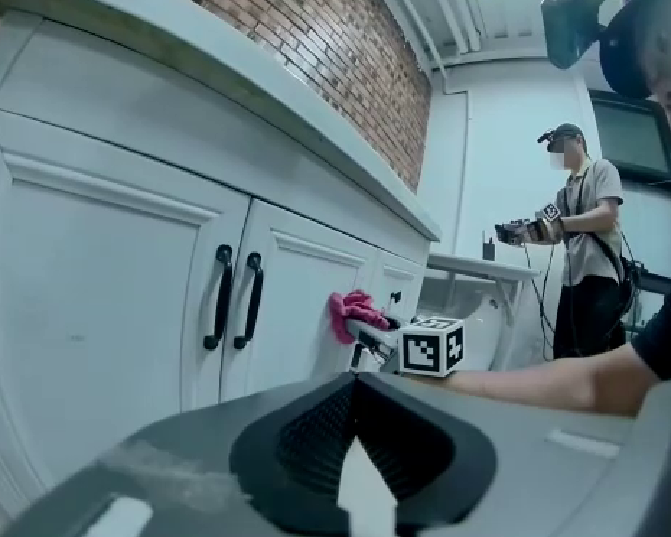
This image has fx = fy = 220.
If I drew a straight line from the cloth @ [355, 311] to the point at [238, 240], how long would it be? In meters, please.
0.228
which is nearer, the point at [528, 113] or the cloth @ [355, 311]
cloth @ [355, 311]
Please estimate how far the point at [179, 234] lies from the point at [528, 113]. In meters, please.
2.334
Report the depth value at the point at [179, 234]. In meters, please.
0.197
Which has the larger depth value, the point at [426, 181] or the point at [289, 282]?
point at [426, 181]
Tell me the distance between the point at [160, 352] and the point at [289, 282]. In meters, please.
0.184
More than 0.6 metres between the camera and the point at [485, 221]?
yes
